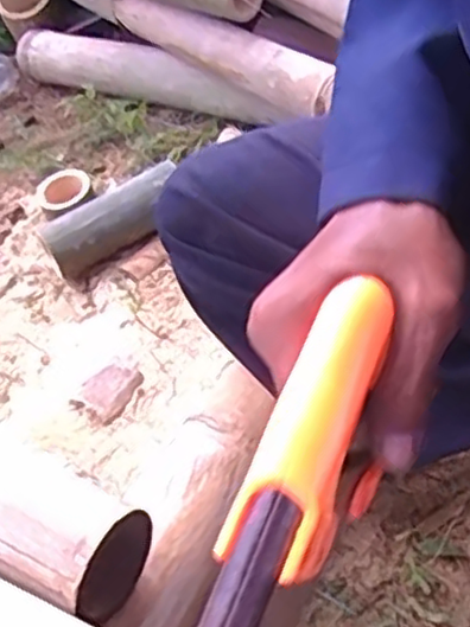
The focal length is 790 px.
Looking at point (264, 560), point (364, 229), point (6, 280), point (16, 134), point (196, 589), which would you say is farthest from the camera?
point (16, 134)

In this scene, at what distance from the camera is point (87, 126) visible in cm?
99.4

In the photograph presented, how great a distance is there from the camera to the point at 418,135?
12.60 inches

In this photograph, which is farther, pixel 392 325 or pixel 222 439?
pixel 222 439

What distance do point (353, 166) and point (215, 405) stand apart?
28.2cm

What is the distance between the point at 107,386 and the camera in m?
0.75

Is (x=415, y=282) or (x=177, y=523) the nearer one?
(x=415, y=282)

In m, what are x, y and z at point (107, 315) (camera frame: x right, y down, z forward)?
(-0.129, 0.002, 0.812)

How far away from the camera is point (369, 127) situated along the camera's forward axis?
338mm

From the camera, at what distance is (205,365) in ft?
2.45

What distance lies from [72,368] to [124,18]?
0.47 m

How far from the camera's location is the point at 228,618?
0.27 metres

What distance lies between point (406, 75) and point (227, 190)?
228 mm

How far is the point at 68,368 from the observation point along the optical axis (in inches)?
30.85

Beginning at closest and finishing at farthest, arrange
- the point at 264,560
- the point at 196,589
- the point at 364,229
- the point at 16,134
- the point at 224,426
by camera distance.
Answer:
the point at 264,560 < the point at 364,229 < the point at 196,589 < the point at 224,426 < the point at 16,134

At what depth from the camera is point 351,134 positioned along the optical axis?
0.35 meters

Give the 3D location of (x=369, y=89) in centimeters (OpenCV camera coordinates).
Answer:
(6.1, -10.1, 34.9)

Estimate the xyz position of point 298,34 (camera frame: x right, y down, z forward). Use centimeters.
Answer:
(8.2, -36.1, 100.1)

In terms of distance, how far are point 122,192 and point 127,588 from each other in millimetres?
469

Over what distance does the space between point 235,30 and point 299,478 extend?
0.68 meters

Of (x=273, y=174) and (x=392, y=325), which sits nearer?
(x=392, y=325)

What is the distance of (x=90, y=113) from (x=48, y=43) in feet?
0.44

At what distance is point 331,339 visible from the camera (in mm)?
287
